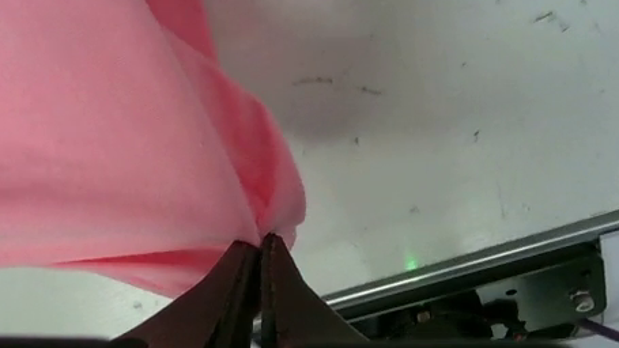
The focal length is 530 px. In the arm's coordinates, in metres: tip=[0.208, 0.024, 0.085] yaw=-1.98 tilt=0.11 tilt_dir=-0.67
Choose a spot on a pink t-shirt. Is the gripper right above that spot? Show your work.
Pink t-shirt: pixel (45, 113)
Going straight down, the gripper lands at: (262, 117)
Gap right in the picture ≈ -0.082 m
Gap up in the picture ≈ -0.005 m
Picture right, in the arm's axes = (cos(yaw), sin(yaw)) = (cos(-1.98), sin(-1.98)) = (-0.398, -0.917)
Picture up, in the arm's axes = (-sin(yaw), cos(yaw)) = (0.917, -0.398)
Move = gap right × picture right + gap up × picture up = -0.082 × (-0.398, -0.917) + (-0.005) × (0.917, -0.398) = (0.028, 0.077) m
Target = tip + move = (0.208, 0.024) + (0.028, 0.077) = (0.236, 0.101) m
Distance to move = √(0.028² + 0.077²) = 0.082 m
Lined up (within 0.02 m)? 0.082 ≥ 0.02, so no
